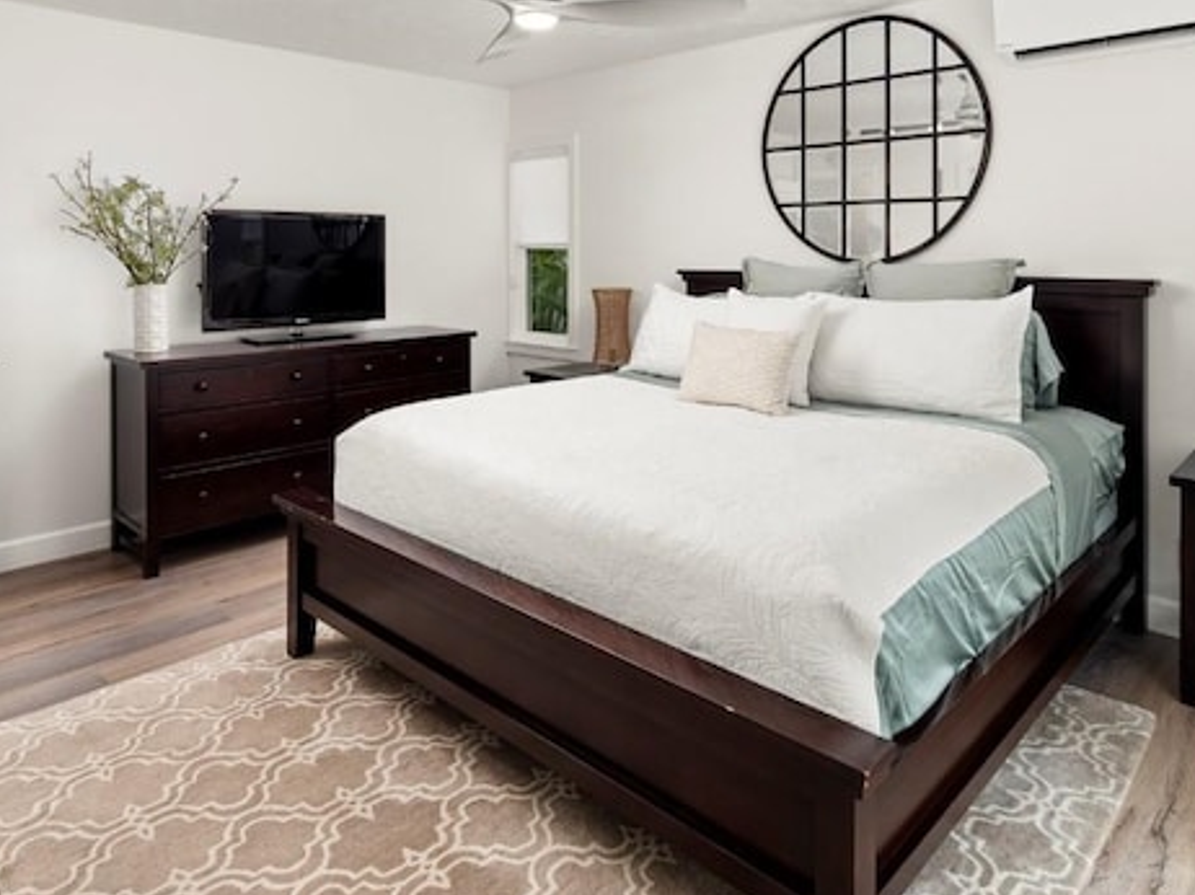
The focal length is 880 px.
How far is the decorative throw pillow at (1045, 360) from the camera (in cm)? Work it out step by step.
Opposite edges: (1038, 312), (1037, 409)
Real size ≈ 34.4 cm
Apparent size = sqrt((1038 - 1037)^2 + (409 - 312)^2) = 97 px
Depth = focal length * real size / apparent size = 880 * 34.4 / 97 = 312.1 cm
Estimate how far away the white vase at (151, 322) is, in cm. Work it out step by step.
Opposite edges: (150, 283), (153, 353)
Real size ≈ 31.8 cm
Apparent size = sqrt((153 - 150)^2 + (353 - 283)^2) = 70 px
Depth = focal length * real size / apparent size = 880 * 31.8 / 70 = 399.8 cm
